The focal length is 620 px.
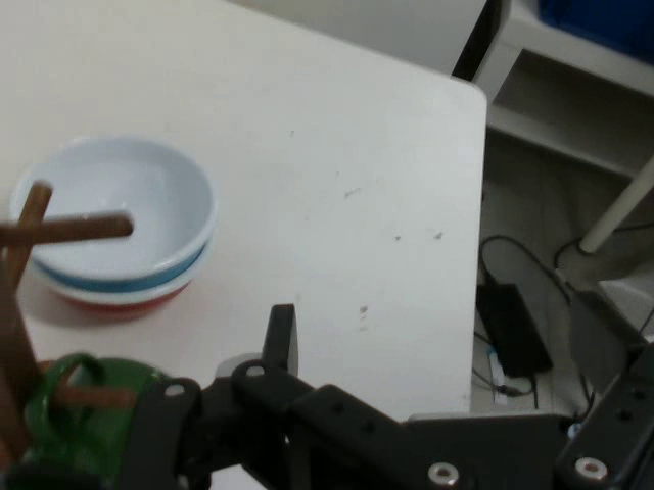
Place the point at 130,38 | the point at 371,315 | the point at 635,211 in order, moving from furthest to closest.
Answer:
the point at 635,211 → the point at 130,38 → the point at 371,315

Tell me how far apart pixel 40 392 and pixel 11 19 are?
0.54 metres

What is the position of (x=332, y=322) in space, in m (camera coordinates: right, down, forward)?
(0.004, 0.071, 0.559)

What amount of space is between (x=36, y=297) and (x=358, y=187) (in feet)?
1.10

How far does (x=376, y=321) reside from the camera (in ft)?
1.88

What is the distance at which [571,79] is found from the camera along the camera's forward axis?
1.58 metres

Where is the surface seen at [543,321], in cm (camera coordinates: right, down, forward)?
(48.2, 17.2, 139.1)

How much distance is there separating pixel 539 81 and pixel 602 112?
171 millimetres

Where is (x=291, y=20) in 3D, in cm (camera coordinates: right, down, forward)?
(-6.8, -42.2, 117.1)

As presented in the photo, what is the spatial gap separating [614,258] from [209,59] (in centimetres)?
122.0

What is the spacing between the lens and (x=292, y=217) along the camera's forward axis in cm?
62.4

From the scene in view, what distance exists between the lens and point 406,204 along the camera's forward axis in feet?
2.22

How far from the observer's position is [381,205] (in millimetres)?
667

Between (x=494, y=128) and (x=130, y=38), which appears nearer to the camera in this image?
(x=130, y=38)

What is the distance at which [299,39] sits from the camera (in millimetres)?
810

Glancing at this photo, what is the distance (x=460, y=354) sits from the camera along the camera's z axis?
57.4 cm

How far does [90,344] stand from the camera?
493 mm

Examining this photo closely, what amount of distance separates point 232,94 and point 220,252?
0.23 meters

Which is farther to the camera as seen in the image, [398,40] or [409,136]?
[398,40]

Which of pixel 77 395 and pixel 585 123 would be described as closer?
pixel 77 395

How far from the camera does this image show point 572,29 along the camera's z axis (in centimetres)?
116.3

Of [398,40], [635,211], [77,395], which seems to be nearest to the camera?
[77,395]

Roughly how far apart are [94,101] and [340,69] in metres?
0.31
